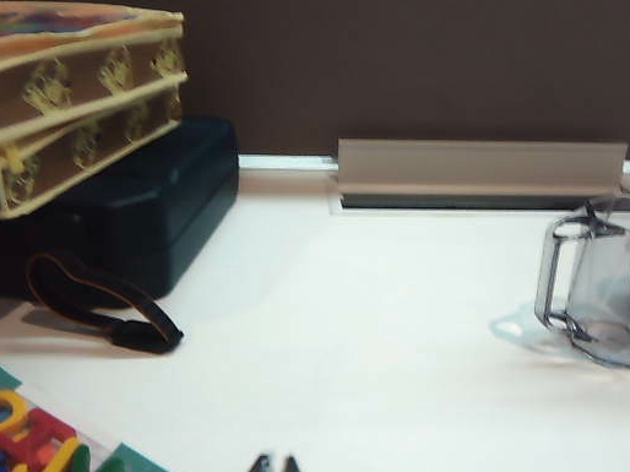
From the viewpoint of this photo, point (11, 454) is 25.6 cm away.
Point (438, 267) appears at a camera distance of 50.6 cm.
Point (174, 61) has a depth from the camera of 52.1 cm.
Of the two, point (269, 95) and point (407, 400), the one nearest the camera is point (407, 400).
